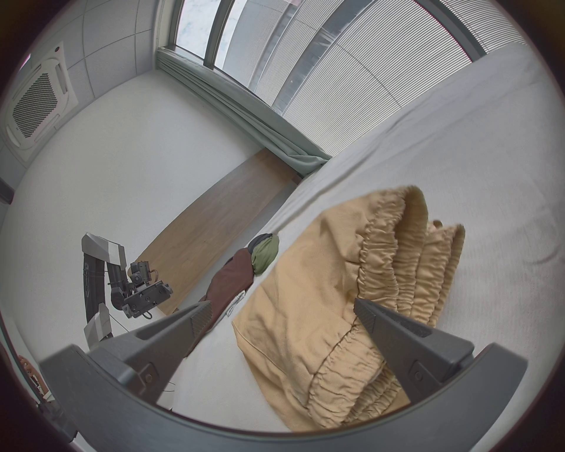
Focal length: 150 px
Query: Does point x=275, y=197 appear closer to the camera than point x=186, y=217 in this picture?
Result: no
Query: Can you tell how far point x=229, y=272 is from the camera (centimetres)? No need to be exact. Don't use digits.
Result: fifty centimetres
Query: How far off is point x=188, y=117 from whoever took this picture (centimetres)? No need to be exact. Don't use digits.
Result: one hundred nine centimetres
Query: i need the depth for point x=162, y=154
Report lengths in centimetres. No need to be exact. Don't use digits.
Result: ninety-four centimetres
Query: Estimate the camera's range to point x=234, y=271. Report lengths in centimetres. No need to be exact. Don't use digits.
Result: fifty centimetres
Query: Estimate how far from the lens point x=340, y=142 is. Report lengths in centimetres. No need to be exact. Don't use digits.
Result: one hundred one centimetres
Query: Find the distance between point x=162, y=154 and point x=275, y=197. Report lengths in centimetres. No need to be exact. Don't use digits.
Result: ninety-nine centimetres
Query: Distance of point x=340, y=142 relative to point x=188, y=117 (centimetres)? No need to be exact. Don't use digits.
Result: one hundred thirty-six centimetres
